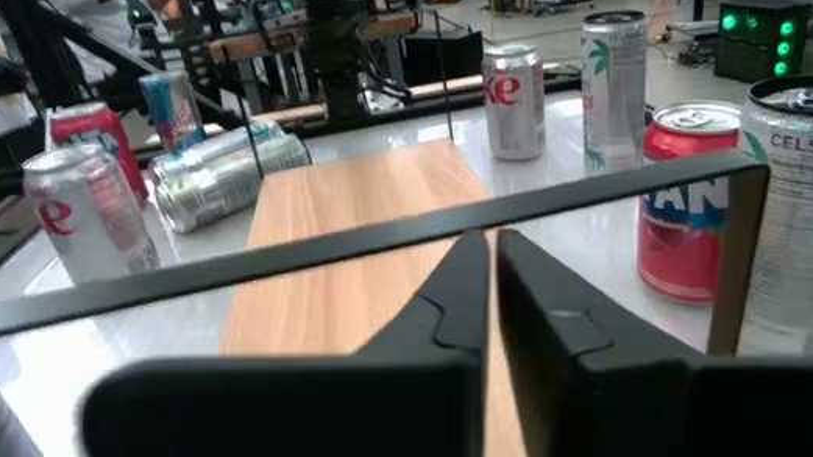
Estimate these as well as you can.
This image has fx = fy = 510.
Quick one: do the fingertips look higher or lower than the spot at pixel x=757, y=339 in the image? In the image, the fingertips appear higher than the spot at pixel x=757, y=339.
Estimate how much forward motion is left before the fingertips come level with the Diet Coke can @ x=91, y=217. Along where the gripper points, the separation between its tips and the Diet Coke can @ x=91, y=217 is 26.1 centimetres.
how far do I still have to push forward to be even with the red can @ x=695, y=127 In the gripper's forward direction, the gap from the tips to the red can @ x=695, y=127 measures 23.7 centimetres.
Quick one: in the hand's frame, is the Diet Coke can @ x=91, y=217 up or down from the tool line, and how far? In the gripper's own frame, the vertical correction needed to align with the Diet Coke can @ x=91, y=217 is 11.4 centimetres down.
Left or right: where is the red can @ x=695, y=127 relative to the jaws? The red can @ x=695, y=127 is positioned to the gripper's right.
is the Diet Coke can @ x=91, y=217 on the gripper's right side No
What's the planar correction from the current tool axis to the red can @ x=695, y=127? The in-plane displacement from the gripper axis to the red can @ x=695, y=127 amounts to 15.9 centimetres right and 3.4 centimetres down.
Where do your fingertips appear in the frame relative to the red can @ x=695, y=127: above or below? In the frame, the fingertips are below the red can @ x=695, y=127.
